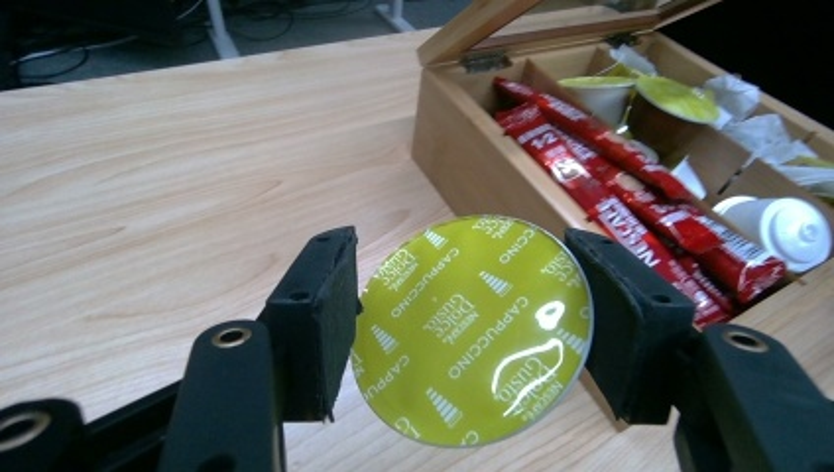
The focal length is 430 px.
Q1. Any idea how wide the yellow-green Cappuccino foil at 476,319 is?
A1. Maybe 0.044 m.

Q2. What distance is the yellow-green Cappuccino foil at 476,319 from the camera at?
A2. The depth is 0.080 m.

